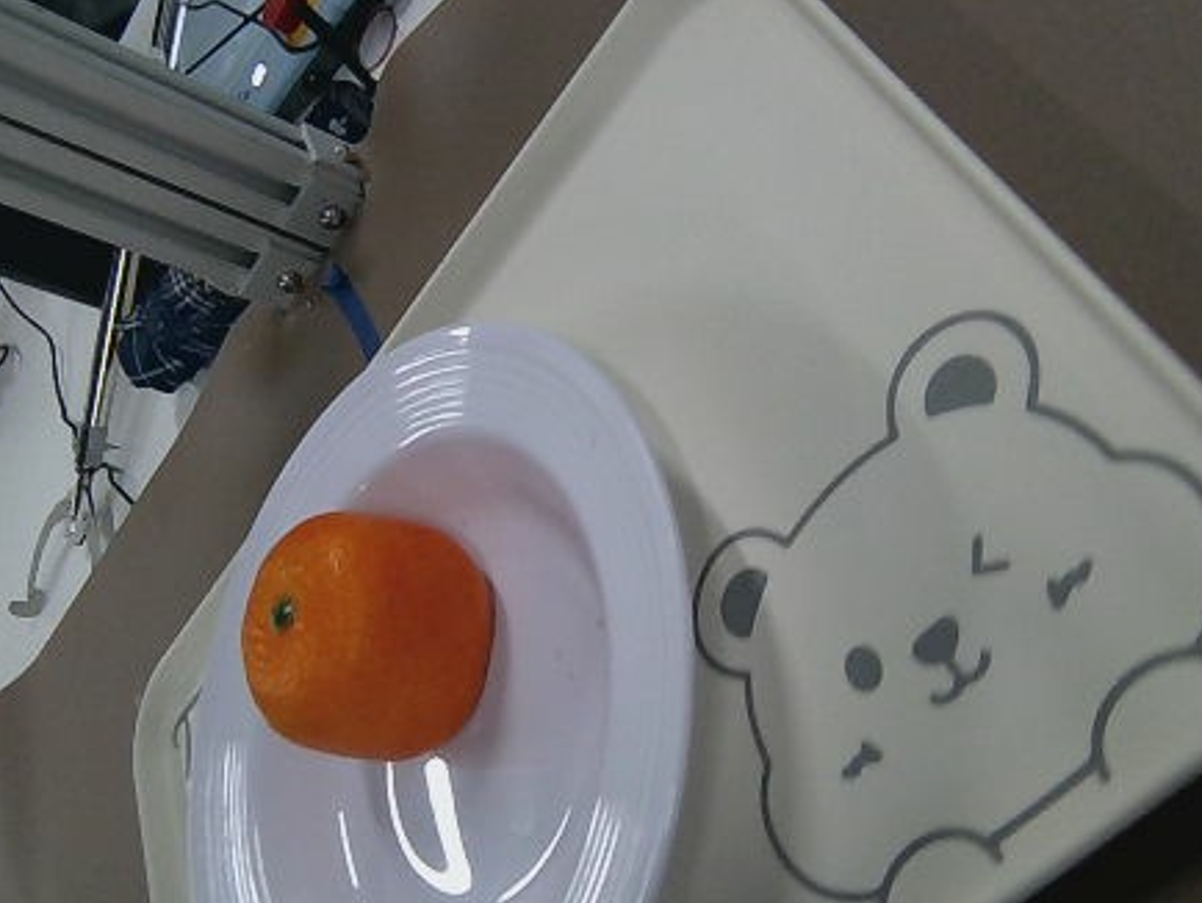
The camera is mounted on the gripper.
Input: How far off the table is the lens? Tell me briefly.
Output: It's 23.1 centimeters up.
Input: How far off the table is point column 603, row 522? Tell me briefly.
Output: It's 2.9 centimeters up.
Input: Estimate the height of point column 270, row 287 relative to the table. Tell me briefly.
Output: Its height is 1.5 centimeters.
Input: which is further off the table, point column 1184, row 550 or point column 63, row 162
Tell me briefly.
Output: It's point column 63, row 162.
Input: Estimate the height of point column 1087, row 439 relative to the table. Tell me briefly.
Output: Its height is 0.0 centimeters.
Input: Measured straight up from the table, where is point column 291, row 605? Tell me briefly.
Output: It's 6.1 centimeters up.
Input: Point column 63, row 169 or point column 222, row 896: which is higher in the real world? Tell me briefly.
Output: Point column 63, row 169 is higher.
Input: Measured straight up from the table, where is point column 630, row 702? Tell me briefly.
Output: Its height is 2.8 centimeters.
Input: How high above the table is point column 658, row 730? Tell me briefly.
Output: It's 2.8 centimeters up.
